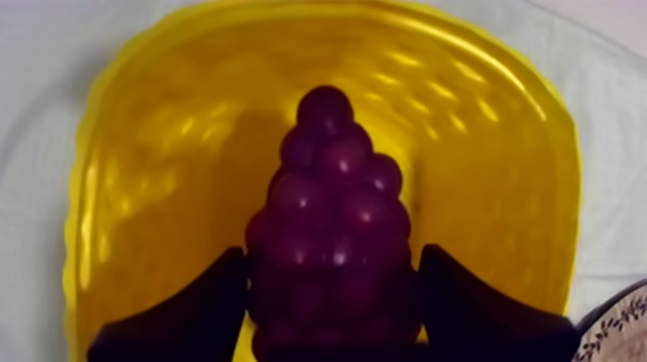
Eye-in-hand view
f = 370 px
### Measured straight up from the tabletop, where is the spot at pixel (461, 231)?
1.4 inches.

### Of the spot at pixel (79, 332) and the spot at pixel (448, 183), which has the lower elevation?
The spot at pixel (448, 183).

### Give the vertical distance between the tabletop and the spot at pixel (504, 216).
2.7 inches.

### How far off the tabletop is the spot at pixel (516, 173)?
3.1 inches.

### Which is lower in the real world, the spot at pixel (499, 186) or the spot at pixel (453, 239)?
The spot at pixel (453, 239).

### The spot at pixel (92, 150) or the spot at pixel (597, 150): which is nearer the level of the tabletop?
The spot at pixel (597, 150).

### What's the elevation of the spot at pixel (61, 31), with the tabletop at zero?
0.0 inches.

